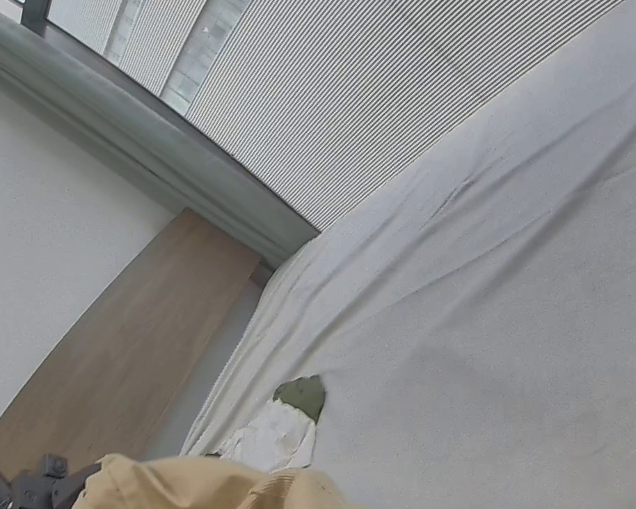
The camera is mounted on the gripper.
(1) Which is nearest the camera out of point x=90, y=263 and point x=125, y=90?
Solution: point x=90, y=263
(2) Which sits in front relative to the camera, point x=298, y=267 or point x=591, y=386?
Solution: point x=591, y=386
(3) Camera distance of point x=354, y=46?
Solution: 112.3 centimetres
(4) Depth to point x=263, y=146, please.
Solution: 140.6 centimetres
(5) Give the depth of point x=541, y=430 relative to the camera.
Solution: 23.9 centimetres
(6) Tell me the distance between point x=354, y=46 and point x=263, y=146.
Solution: 50.2 centimetres
